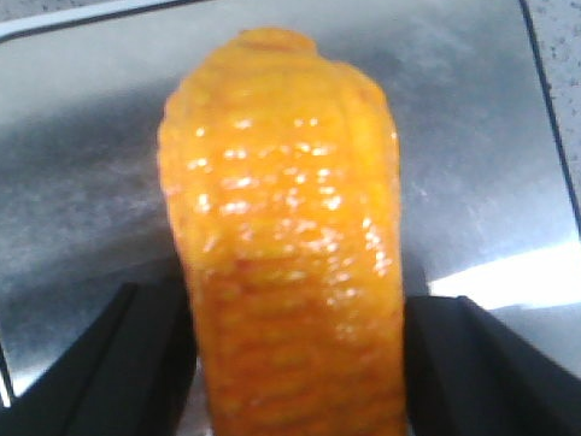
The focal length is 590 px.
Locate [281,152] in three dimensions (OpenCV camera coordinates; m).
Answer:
(-0.001, -0.010, 0.091)

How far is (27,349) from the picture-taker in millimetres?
125

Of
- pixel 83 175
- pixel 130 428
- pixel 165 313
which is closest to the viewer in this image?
pixel 130 428

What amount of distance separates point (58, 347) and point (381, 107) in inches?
3.25

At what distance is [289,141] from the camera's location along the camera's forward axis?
0.297 ft

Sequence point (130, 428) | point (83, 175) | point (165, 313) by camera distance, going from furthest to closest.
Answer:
point (83, 175)
point (165, 313)
point (130, 428)

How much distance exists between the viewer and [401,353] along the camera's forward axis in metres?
0.103

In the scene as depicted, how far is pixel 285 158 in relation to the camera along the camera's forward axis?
9.1cm

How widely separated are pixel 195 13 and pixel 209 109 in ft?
0.158

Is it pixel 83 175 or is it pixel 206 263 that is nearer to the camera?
pixel 206 263

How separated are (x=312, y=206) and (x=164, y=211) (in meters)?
0.047

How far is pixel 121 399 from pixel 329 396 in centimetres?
3.3

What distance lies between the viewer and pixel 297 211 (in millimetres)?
93

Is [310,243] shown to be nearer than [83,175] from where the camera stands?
Yes

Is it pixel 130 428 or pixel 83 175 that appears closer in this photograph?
pixel 130 428

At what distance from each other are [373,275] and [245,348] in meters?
0.024

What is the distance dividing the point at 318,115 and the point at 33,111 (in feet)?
0.221

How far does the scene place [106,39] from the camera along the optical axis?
5.00 inches

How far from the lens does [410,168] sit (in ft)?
0.441

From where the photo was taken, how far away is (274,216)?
0.303 ft

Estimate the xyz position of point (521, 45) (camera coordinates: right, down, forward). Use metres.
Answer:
(0.056, -0.042, 0.142)

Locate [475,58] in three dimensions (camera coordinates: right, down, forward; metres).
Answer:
(0.044, -0.038, 0.139)

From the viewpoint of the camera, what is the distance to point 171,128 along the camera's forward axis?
0.095 metres
